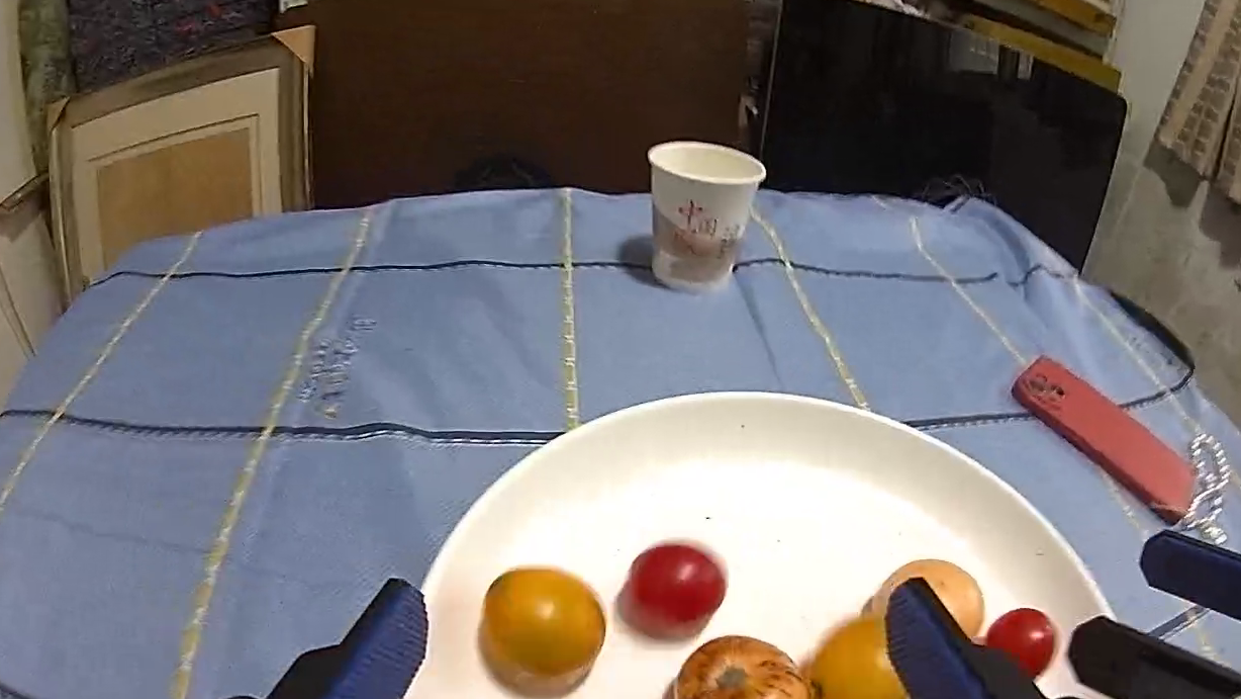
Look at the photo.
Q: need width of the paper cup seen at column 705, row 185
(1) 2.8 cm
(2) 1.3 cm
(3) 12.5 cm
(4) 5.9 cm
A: 4
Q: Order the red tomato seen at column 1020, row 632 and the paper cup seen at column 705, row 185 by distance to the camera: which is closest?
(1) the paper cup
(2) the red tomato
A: 2
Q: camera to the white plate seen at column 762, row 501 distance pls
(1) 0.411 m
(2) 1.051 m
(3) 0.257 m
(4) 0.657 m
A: 3
